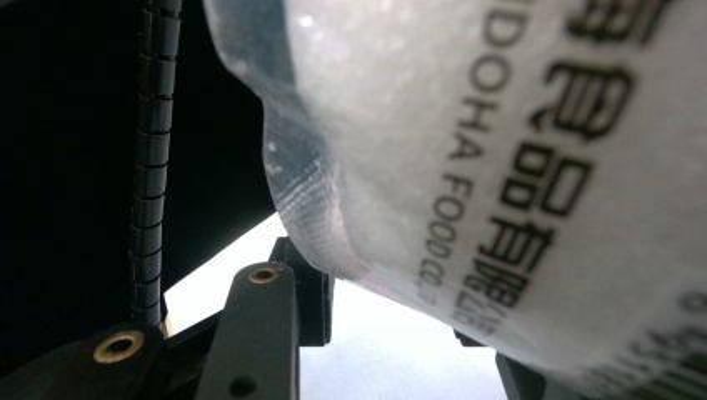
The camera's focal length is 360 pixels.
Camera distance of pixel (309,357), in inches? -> 10.6 inches
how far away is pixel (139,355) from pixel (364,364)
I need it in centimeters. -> 20.9 centimeters
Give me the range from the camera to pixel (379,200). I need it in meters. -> 0.058 meters
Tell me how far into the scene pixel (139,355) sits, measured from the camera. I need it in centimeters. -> 6.1 centimeters
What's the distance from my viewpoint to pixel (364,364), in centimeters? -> 24.7 centimeters
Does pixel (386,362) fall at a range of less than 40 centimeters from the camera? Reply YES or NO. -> YES
